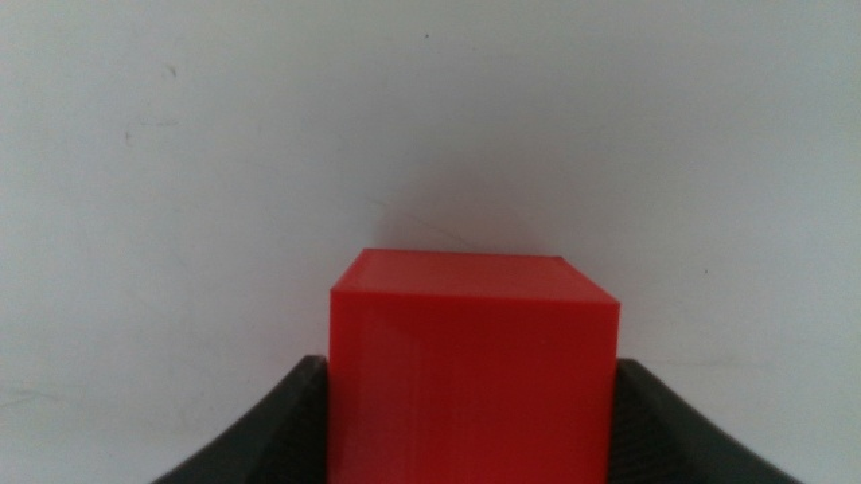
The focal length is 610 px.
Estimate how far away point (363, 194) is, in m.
0.159
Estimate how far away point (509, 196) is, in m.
0.158
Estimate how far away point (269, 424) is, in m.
0.089
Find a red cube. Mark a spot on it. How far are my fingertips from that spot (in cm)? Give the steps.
Where the fingertips would meet: pixel (463, 403), depth ≈ 11.9 cm
Red cube: pixel (474, 335), depth ≈ 10.7 cm
Forward = object depth - fingertip depth = 10.7 - 11.9 = -1.2 cm
Right of the fingertips ≈ 0.1 cm
Down from the fingertips ≈ -1.5 cm
Distance = √(forward² + right² + down²) = √((-1.2)² + 0.1² + (-1.5)²) = 1.9 cm
